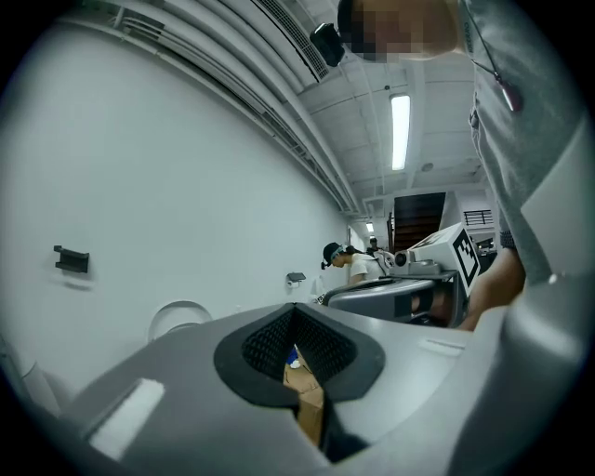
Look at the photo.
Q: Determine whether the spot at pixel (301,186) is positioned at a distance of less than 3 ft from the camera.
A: No.
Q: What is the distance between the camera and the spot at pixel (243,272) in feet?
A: 3.4
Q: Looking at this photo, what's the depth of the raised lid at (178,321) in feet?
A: 1.5
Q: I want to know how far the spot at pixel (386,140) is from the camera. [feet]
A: 4.5
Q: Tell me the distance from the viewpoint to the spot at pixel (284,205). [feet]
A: 4.8
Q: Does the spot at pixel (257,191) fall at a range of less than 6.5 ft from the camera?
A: Yes.
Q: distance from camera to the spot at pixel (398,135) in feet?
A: 3.3
